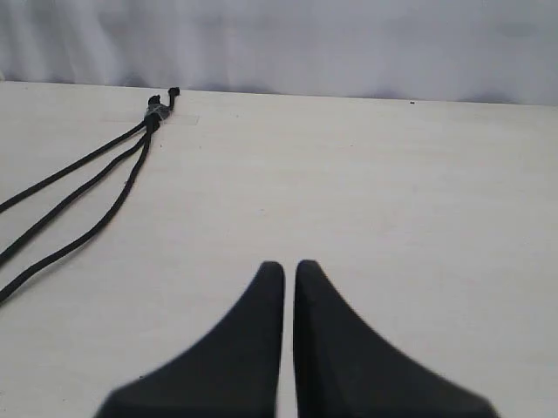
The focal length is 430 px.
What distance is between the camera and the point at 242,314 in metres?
0.086

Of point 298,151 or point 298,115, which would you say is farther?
point 298,115

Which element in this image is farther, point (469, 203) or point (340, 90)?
point (340, 90)

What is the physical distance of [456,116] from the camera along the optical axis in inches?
25.27

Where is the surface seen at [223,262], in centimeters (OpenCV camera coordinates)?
(-4.8, 6.3, 38.2)

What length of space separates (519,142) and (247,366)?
2.013 ft

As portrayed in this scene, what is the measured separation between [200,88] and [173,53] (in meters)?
0.067

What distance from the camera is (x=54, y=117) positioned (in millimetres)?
617

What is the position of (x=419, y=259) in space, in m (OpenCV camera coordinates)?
(0.128, 0.062, 0.389)

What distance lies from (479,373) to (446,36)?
1.634 feet

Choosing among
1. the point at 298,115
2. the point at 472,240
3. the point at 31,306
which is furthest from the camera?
the point at 298,115

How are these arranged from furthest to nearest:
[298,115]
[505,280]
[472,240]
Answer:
[298,115]
[472,240]
[505,280]

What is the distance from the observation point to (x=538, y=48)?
2.073 ft

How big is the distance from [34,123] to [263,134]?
1.043 ft

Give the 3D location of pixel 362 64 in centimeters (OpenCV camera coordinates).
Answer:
(13.1, -19.7, 66.9)

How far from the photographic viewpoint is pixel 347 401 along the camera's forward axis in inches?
2.13

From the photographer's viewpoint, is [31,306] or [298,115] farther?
[298,115]

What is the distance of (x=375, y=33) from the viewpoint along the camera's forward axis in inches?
25.17

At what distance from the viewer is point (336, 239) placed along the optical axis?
16.15 inches

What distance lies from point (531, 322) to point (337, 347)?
327 mm

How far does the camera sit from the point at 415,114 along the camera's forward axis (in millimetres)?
645

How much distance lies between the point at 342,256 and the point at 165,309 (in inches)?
6.27

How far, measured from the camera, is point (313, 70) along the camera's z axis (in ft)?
2.234
